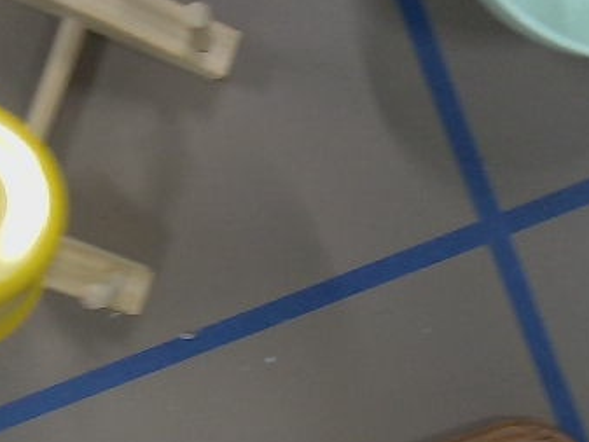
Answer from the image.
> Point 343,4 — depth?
33.9cm
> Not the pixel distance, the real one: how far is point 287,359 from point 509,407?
9.7cm
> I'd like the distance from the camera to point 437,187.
34.6cm
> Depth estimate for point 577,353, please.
35.4cm
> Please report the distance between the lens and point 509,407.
35.2cm
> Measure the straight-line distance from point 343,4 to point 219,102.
6.5cm
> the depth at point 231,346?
34.2cm
